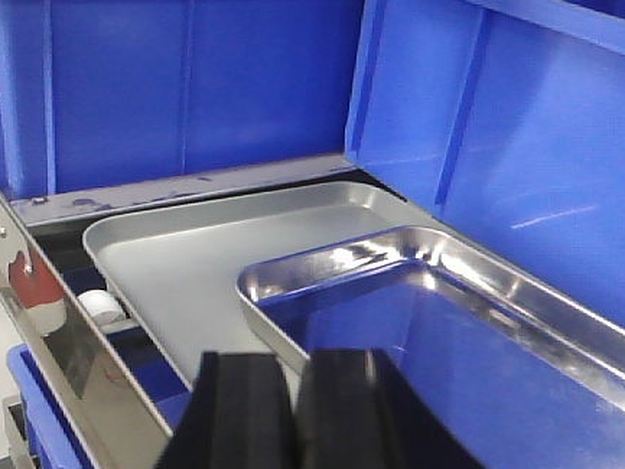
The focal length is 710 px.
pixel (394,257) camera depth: 524 mm
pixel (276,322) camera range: 435 mm
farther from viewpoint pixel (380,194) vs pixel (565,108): pixel (380,194)
